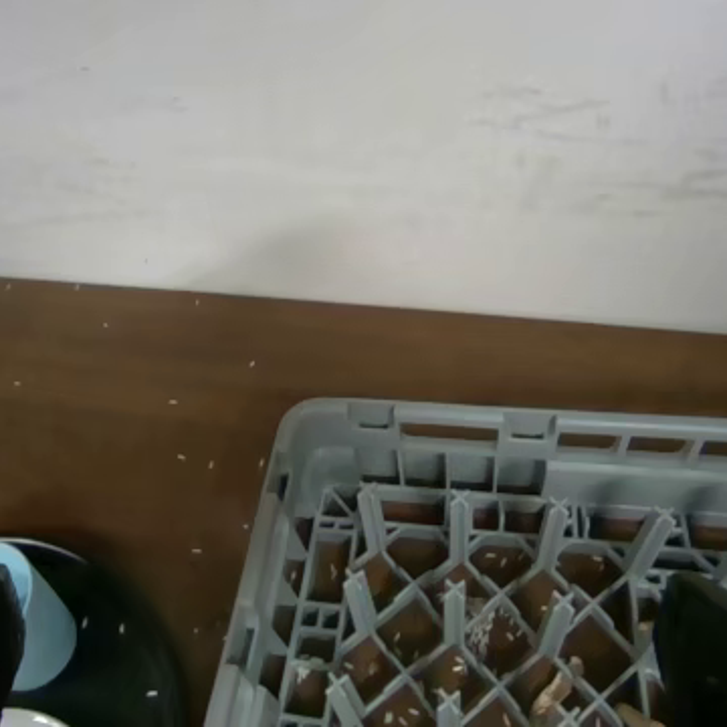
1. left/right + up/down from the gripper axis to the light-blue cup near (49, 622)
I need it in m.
left 0.175, down 0.243
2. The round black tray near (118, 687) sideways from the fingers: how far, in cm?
left 13.6
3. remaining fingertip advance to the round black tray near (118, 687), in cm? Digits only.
21.9
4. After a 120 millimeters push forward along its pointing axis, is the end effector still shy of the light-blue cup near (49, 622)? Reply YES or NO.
YES
